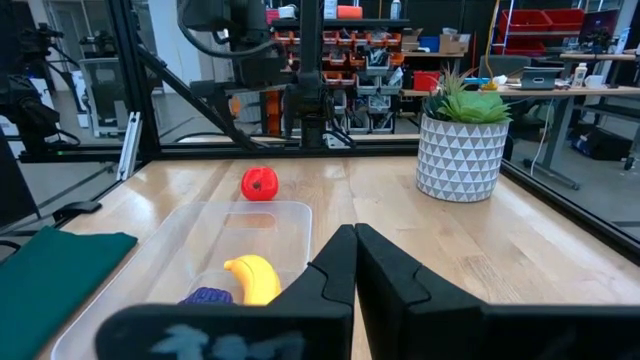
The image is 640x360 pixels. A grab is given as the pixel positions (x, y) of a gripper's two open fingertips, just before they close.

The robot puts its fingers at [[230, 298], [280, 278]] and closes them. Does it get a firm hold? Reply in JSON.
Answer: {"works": true}

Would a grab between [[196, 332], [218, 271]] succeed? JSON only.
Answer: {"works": false, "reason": "slips"}

